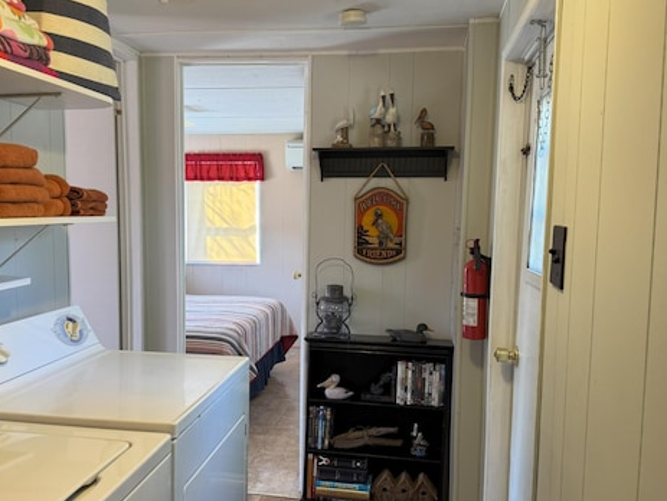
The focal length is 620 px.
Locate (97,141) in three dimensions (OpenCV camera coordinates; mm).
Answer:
(-1037, -476, 2694)

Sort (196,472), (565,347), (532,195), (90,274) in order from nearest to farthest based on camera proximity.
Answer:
(565,347) < (196,472) < (532,195) < (90,274)

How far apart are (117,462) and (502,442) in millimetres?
1482

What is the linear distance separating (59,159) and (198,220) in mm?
4423

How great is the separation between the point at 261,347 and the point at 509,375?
300cm

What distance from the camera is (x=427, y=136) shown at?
2.85 meters

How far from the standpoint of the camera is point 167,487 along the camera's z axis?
1446mm

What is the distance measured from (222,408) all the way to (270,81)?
251 cm

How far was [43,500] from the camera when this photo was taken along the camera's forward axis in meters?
1.11

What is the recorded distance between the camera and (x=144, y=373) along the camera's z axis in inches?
76.6

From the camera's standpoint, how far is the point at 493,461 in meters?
2.30

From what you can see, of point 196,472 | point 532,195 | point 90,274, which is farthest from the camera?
point 90,274

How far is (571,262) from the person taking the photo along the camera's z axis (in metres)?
1.20

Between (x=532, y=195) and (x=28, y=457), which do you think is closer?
(x=28, y=457)

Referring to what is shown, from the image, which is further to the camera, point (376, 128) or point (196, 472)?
point (376, 128)

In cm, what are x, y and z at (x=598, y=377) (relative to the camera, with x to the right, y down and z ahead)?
(41, 20, 98)

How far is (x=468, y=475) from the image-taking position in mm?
2601

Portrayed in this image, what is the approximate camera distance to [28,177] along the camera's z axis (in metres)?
1.60

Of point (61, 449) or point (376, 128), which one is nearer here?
point (61, 449)

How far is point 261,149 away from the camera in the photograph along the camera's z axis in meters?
6.56

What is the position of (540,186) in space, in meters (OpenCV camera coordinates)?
(0.63, -0.19, 1.93)

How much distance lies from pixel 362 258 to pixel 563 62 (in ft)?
5.76

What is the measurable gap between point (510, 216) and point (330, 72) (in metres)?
1.19
